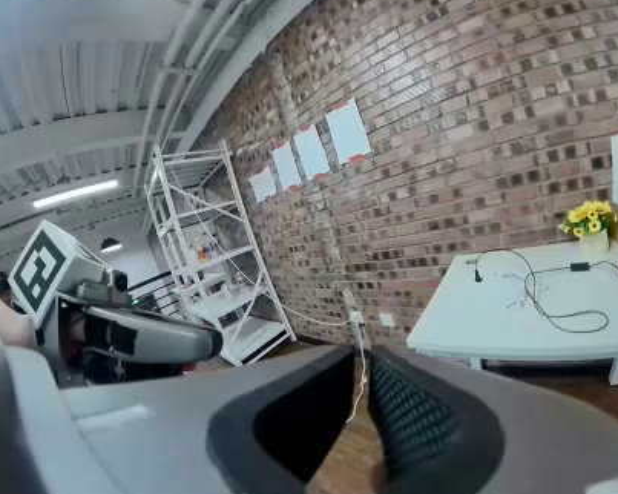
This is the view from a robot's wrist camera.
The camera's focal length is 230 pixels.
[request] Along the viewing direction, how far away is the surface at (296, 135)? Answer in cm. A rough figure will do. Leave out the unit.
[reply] 138
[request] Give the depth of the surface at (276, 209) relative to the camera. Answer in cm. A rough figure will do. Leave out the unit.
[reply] 176
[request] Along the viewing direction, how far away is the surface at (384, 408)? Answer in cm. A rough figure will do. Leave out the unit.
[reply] 9
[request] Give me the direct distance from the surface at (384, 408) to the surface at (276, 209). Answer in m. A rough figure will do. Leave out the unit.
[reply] 1.72
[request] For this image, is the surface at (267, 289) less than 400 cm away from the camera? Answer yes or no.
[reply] Yes.
